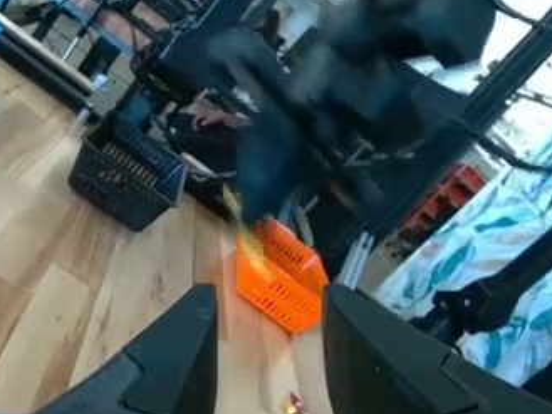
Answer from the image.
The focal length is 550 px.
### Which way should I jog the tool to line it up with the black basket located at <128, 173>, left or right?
Left.

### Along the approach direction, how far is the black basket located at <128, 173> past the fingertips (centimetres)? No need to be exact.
About 41 centimetres.

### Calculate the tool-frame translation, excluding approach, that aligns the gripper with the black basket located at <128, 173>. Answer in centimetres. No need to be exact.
Left: 11 centimetres and down: 8 centimetres.

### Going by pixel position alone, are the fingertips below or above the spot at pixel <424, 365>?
Above.

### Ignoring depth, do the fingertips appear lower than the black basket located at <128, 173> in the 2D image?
Yes.

